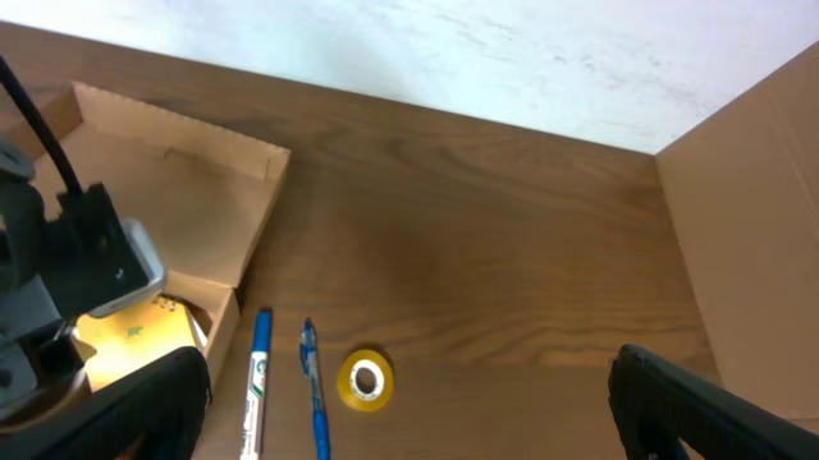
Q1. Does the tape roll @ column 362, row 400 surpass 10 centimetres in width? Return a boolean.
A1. False

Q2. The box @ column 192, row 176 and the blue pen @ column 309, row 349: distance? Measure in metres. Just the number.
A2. 0.211

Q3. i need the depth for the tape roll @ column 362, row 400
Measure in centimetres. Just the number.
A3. 39.8

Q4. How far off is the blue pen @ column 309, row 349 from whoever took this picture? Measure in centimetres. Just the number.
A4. 41.3

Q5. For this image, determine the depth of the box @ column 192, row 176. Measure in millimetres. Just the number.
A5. 420

